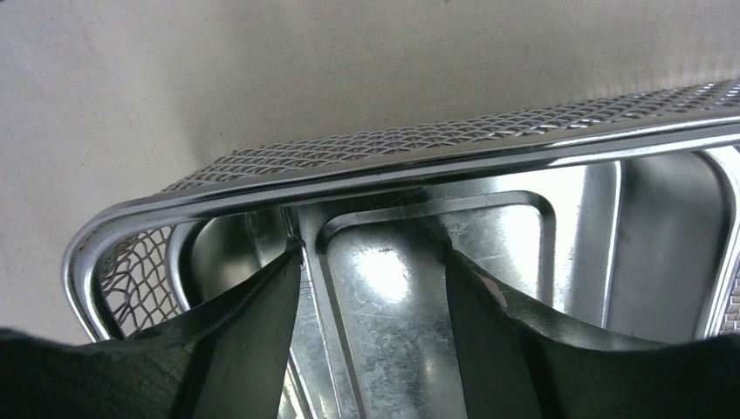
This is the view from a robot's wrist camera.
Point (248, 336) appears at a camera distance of 88 mm.
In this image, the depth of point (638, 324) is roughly 150 mm.
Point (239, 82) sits 134 mm from the camera.
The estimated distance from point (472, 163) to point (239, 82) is 92 mm.
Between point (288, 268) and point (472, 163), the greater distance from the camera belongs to point (288, 268).
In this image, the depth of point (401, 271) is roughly 151 mm.
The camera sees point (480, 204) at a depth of 139 mm.
